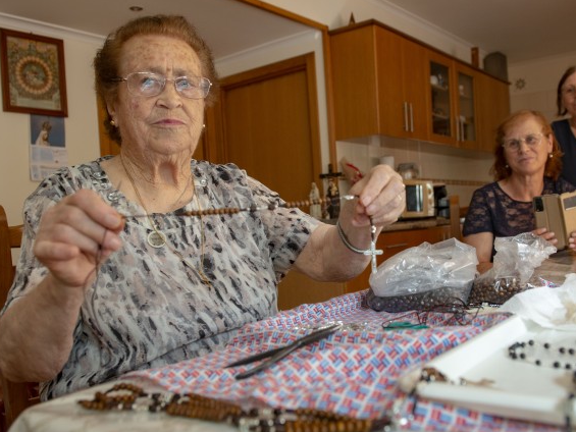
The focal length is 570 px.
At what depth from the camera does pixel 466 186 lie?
19.7 ft

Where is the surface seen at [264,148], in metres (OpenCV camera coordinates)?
(-0.19, -0.54, 4.63)

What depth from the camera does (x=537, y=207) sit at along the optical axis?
194cm

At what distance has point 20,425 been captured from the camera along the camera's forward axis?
627 mm

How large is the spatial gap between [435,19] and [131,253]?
4675mm

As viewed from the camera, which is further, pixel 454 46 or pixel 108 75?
pixel 454 46

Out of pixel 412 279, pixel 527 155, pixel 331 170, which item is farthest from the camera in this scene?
pixel 331 170

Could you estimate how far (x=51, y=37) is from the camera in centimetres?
388

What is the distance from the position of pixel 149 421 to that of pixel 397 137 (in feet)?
12.7

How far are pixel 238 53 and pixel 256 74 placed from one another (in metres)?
0.25

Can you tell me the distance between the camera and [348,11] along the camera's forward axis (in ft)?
14.1

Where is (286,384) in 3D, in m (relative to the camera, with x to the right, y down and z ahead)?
(0.00, 0.17, 0.59)

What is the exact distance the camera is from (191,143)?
1253mm

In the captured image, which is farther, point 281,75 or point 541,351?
point 281,75

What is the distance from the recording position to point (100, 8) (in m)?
3.61

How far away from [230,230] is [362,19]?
141 inches

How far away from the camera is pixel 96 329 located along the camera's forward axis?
3.39 feet

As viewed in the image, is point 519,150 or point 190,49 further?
point 519,150

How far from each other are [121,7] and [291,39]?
4.02ft

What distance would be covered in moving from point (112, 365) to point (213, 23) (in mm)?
3299

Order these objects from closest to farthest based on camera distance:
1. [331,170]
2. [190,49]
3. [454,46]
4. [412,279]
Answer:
[412,279] → [190,49] → [331,170] → [454,46]

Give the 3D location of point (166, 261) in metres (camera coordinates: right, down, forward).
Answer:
(-0.23, 0.09, 1.12)

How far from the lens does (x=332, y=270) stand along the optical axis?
4.19 ft
